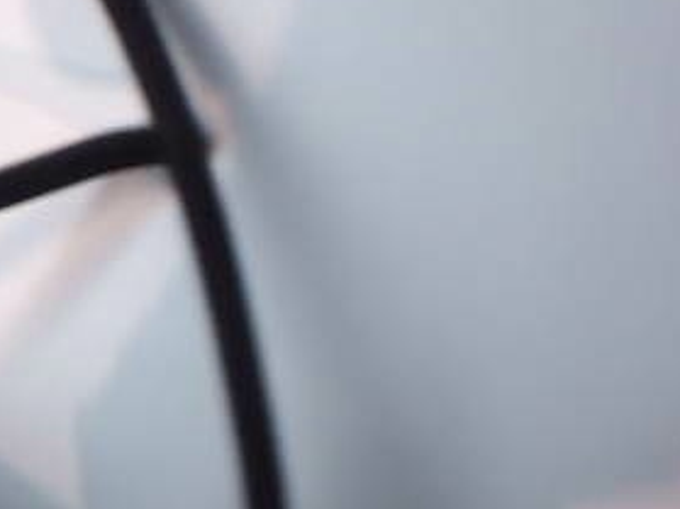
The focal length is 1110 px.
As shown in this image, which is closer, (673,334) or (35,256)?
(673,334)

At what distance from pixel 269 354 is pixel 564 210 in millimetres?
30

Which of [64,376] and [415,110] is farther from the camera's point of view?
[64,376]

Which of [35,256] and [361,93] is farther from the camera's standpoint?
[35,256]

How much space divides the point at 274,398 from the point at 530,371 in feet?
0.079

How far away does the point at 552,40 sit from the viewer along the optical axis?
3.01 inches

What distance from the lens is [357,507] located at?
9.8 cm

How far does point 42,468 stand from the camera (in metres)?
0.117

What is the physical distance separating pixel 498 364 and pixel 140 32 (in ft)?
0.127

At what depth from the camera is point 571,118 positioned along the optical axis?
7.8 centimetres

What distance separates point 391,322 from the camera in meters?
0.090

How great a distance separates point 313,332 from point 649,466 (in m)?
0.028

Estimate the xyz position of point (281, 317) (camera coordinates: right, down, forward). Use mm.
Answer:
(-5, 5, 95)

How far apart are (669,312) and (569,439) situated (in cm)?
1.3

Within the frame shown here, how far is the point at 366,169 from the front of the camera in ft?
0.283

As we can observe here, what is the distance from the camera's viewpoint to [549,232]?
0.081 metres

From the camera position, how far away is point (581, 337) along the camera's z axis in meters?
0.083

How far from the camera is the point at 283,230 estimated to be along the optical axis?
91mm

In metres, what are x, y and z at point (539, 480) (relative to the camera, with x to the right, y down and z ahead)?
(0.016, 0.018, 0.089)

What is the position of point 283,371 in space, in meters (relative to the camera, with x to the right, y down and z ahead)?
(-0.005, 0.010, 0.096)
